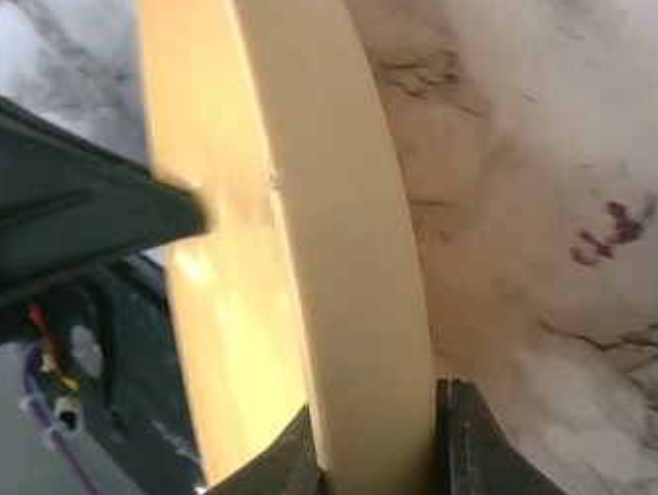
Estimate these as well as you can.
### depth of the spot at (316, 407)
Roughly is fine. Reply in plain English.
The distance from the camera to the spot at (316, 407) is 4 inches.

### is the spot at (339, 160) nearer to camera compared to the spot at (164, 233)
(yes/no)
Yes.

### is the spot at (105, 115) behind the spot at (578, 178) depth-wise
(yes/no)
Yes.

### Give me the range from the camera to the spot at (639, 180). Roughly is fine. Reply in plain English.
The spot at (639, 180) lies at roughly 6 inches from the camera.

